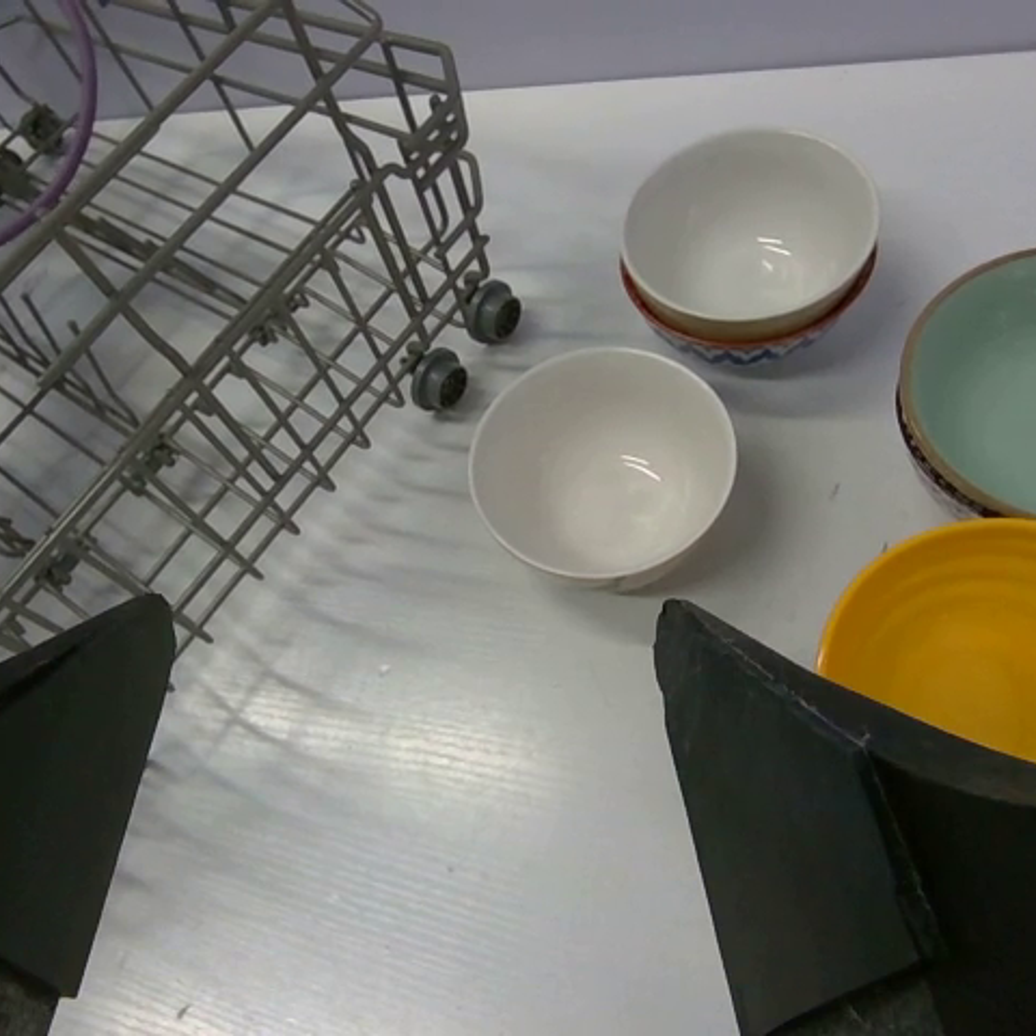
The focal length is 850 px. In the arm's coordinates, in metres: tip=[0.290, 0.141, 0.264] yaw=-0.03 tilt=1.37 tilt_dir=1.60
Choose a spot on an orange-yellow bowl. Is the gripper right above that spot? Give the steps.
Orange-yellow bowl: at (974, 626)
Where the gripper would land: (600, 817)
Offset right in the picture ≈ 0.148 m
Offset up in the picture ≈ 0.053 m
Picture right, in the arm's axes = (cos(yaw), sin(yaw)) = (cos(-0.03), sin(-0.03)) = (1.000, -0.030)
Picture up, in the arm's axes = (-sin(yaw), cos(yaw)) = (0.030, 1.000)
Move = offset right * picture right + offset up * picture up = 0.148 * (1.000, -0.030) + 0.053 * (0.030, 1.000) = (0.150, 0.049) m
Goal = tip + move = (0.290, 0.141) + (0.150, 0.049) = (0.440, 0.190) m
Length of the move = sqrt(0.150^2 + 0.049^2) = 0.158 m
Lined up (within 0.02 m)? 0.158 >= 0.02, so no
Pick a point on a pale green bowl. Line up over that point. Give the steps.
Pale green bowl: at (1009, 355)
Where the gripper would land: (600, 817)
Offset right in the picture ≈ 0.192 m
Offset up in the picture ≈ 0.169 m
Picture right, in the arm's axes = (cos(yaw), sin(yaw)) = (cos(-0.03), sin(-0.03)) = (1.000, -0.030)
Picture up, in the arm's axes = (-sin(yaw), cos(yaw)) = (0.030, 1.000)
Move = offset right * picture right + offset up * picture up = 0.192 * (1.000, -0.030) + 0.169 * (0.030, 1.000) = (0.197, 0.163) m
Goal = tip + move = (0.290, 0.141) + (0.197, 0.163) = (0.487, 0.304) m
Length of the move = sqrt(0.197^2 + 0.163^2) = 0.256 m
Lined up before moving (within 0.02 m)? 0.256 >= 0.02, so no
